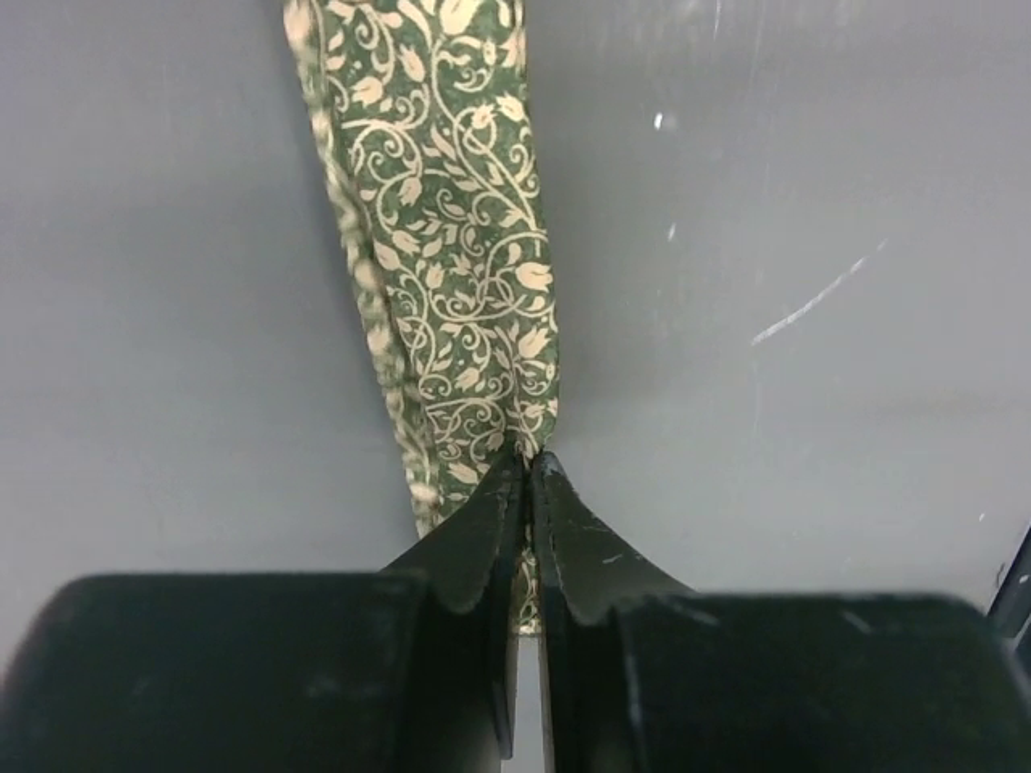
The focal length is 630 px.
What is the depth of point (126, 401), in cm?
15.5
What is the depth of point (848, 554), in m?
0.177
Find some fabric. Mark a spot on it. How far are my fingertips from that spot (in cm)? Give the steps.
Where the fingertips would meet: at (527, 468), depth ≈ 14.9 cm
Fabric: at (413, 84), depth ≈ 9.8 cm
Forward = object depth - fingertip depth = 9.8 - 14.9 = -5.1 cm
Right of the fingertips ≈ -1.8 cm
Down from the fingertips ≈ -6.6 cm
Straight-line distance = √(forward² + right² + down²) = √((-5.1)² + (-1.8)² + (-6.6)²) = 8.5 cm
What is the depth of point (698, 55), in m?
0.111
